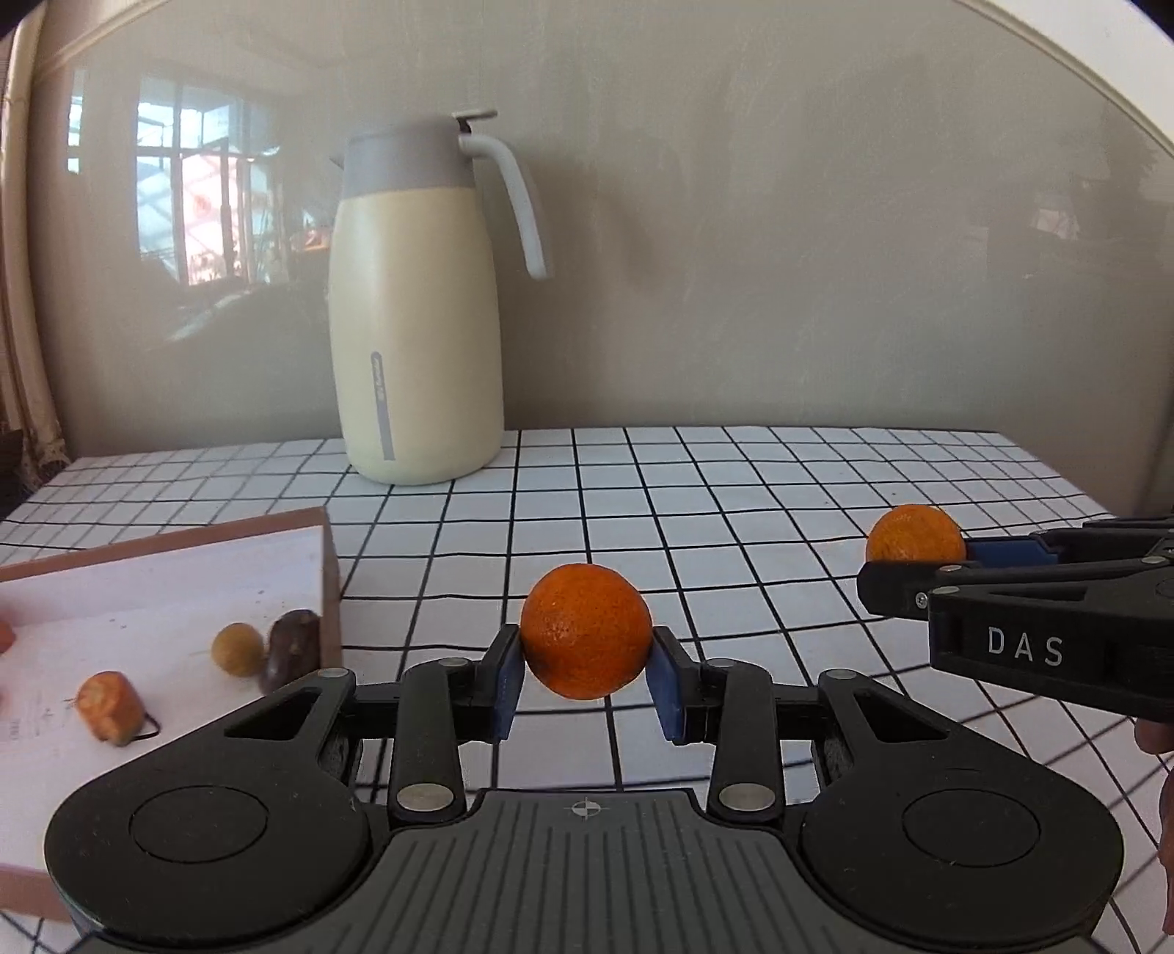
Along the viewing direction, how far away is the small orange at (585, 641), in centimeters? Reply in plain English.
The small orange at (585, 641) appears at a camera distance of 14 cm.

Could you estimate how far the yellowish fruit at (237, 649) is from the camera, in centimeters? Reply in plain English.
The distance between the lens and the yellowish fruit at (237, 649) is 22 cm.

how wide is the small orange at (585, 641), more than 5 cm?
No.

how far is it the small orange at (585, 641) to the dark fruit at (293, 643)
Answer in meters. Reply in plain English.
A straight line from the small orange at (585, 641) to the dark fruit at (293, 643) would be 0.14 m long.

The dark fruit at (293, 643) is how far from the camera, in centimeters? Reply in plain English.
The dark fruit at (293, 643) is at a depth of 20 cm.

